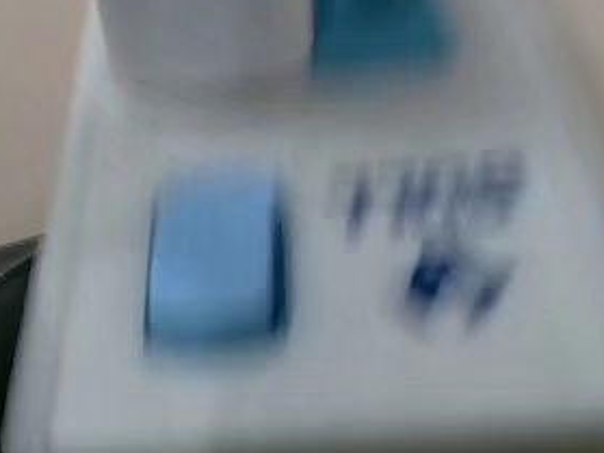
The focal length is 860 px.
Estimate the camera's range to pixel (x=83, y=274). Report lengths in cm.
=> 7.5 centimetres
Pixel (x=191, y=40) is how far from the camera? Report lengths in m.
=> 0.084 metres
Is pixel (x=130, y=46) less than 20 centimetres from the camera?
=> Yes
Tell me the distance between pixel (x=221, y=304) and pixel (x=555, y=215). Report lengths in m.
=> 0.031 metres
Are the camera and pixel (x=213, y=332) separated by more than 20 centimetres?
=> No
